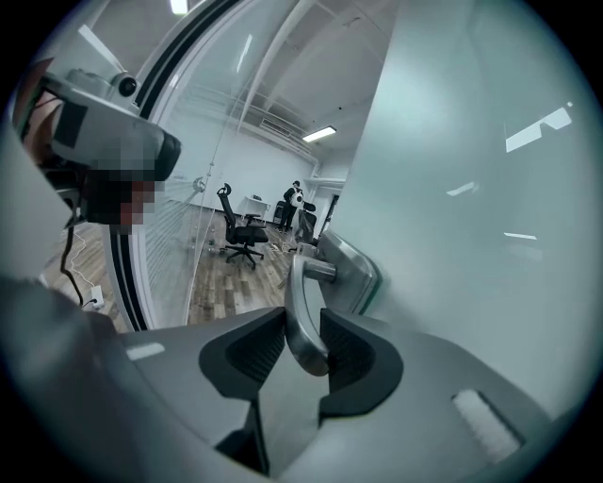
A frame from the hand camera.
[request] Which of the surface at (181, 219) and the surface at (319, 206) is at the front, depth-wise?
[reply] the surface at (181, 219)
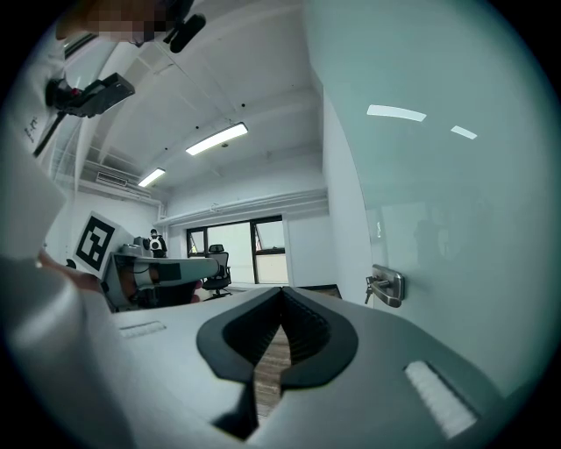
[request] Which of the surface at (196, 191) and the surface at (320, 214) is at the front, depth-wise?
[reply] the surface at (320, 214)
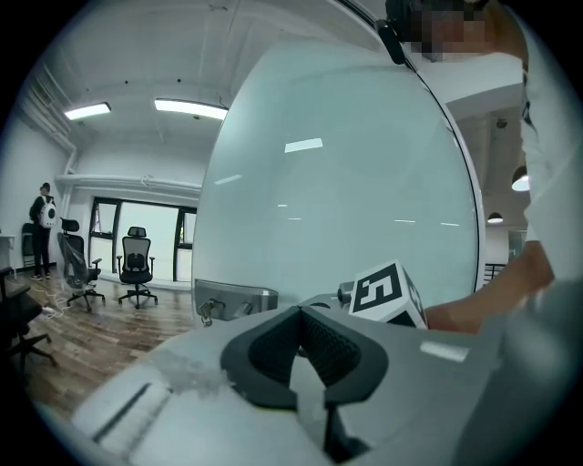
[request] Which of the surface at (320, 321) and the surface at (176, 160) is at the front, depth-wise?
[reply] the surface at (320, 321)
